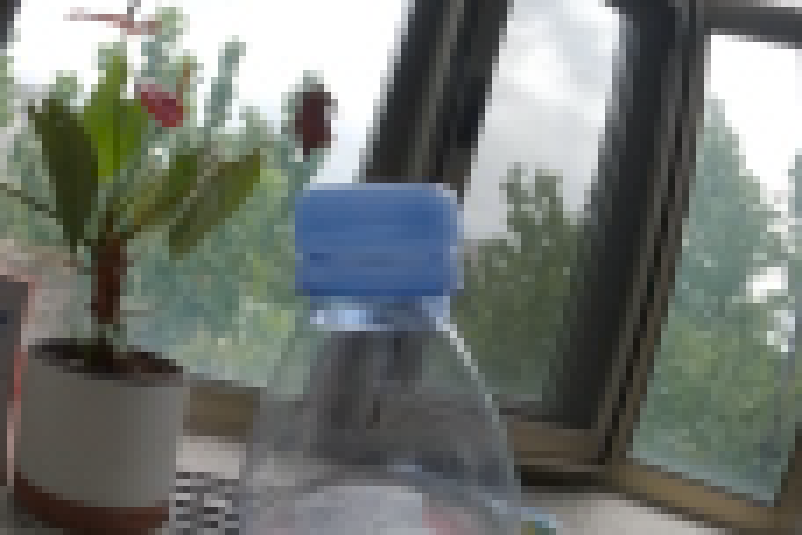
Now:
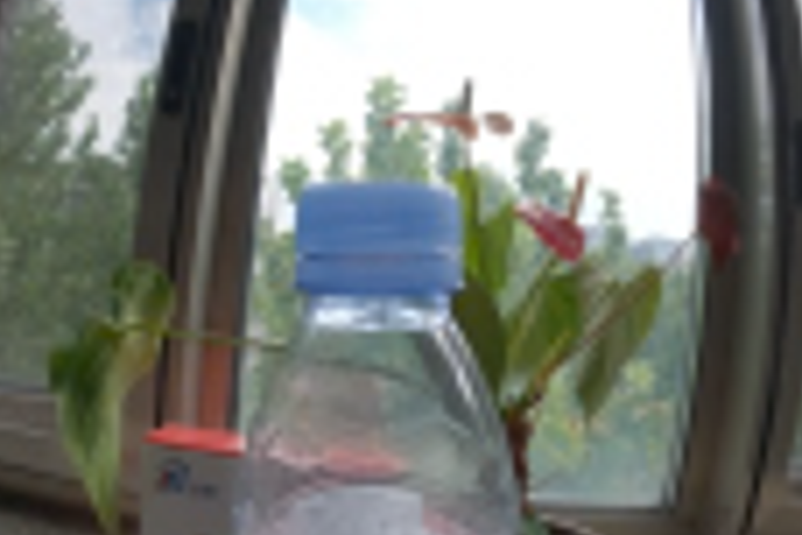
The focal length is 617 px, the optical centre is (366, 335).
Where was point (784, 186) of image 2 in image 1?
[446, 125]
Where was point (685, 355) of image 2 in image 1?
hidden
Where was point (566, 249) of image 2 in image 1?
[168, 120]
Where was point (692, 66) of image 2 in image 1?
[395, 21]
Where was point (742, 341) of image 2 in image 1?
hidden
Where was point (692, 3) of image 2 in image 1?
out of view
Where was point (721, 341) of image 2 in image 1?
hidden
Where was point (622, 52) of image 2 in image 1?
out of view
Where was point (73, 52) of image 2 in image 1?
out of view
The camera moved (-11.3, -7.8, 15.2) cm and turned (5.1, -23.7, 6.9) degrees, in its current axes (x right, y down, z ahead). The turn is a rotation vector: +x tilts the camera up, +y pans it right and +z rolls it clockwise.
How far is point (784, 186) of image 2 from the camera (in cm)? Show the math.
Same point in image 1: (446, 125)
Lens distortion: too large to triangulate
Depth by eye ≈ 67.1 cm
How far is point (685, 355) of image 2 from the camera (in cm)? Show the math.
Same point in image 1: hidden, so can't triangulate
Depth by eye ≈ 80.0 cm
